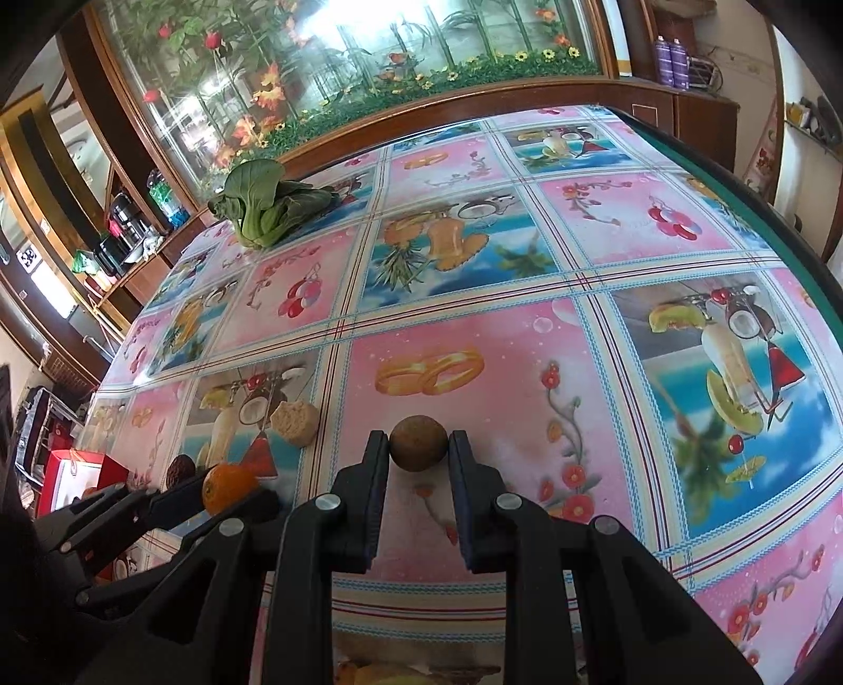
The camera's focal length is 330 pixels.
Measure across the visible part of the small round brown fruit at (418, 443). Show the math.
Physical size ≈ 2.2 cm
Endpoints: (418, 415), (418, 471)
Size in the image = 471 - 415 = 56 px
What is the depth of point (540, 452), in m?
0.118
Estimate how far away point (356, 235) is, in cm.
27.3
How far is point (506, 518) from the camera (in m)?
0.072
